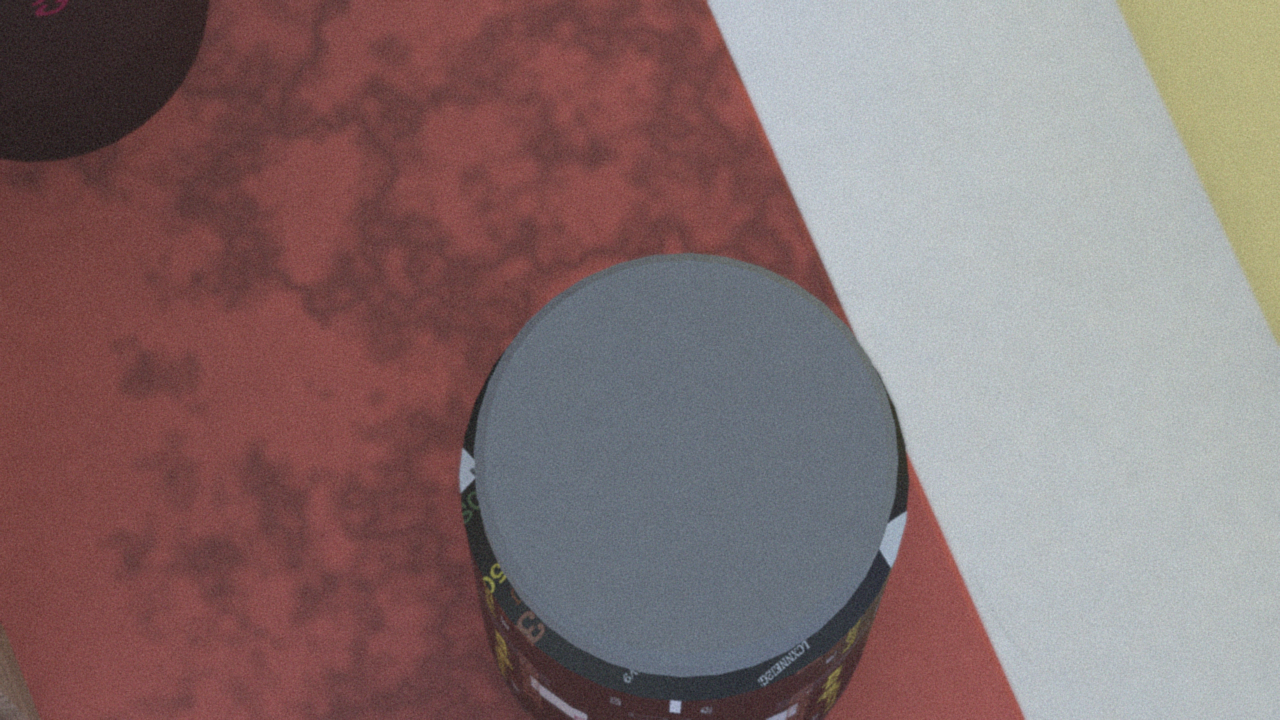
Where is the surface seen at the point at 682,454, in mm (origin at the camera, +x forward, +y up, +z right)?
(689, -17, 8)

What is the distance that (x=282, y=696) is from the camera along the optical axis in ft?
2.663

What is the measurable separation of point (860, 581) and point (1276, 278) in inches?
40.35

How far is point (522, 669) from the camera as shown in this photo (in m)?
0.747

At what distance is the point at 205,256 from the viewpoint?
83.6cm

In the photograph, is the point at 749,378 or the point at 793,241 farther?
the point at 793,241

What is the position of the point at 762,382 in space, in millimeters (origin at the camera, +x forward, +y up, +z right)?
(692, -4, 22)

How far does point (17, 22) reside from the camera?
756 mm

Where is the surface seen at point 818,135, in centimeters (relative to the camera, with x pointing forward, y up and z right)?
(175.1, 10.3, 8.2)

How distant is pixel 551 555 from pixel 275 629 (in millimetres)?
147

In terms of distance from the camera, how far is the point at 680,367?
2.273 ft

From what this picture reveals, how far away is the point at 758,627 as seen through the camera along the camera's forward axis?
68.1 centimetres

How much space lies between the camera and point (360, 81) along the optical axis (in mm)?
846

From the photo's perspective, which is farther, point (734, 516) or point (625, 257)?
point (625, 257)

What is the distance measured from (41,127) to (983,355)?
3.122 ft

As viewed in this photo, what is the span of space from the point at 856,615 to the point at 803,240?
15.5cm

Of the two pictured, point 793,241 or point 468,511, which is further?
point 793,241

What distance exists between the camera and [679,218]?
839mm

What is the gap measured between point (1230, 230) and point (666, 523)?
1.080 meters

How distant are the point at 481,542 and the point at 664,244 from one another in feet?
0.495

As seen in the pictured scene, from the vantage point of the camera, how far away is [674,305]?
0.696 meters
